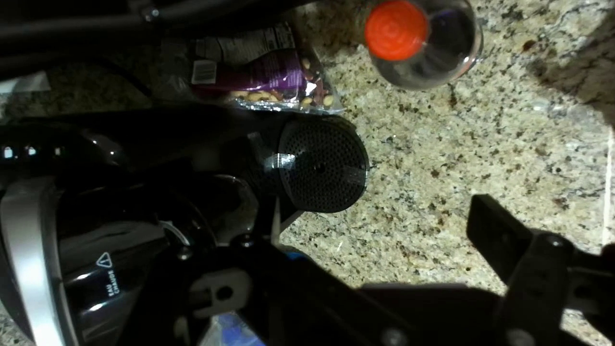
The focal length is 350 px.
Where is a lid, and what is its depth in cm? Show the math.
Pixel: (398, 24)
Endpoints: (364, 30), (428, 30)
Size in pixels = 428 - 364 = 64 px
Physical size ≈ 3.2 cm
Distance = focal length × physical size / size in pixels = 350 × 3.2 / 64 = 17.5 cm
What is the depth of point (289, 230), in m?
0.542
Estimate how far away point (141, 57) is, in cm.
51.3
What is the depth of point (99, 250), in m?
0.200
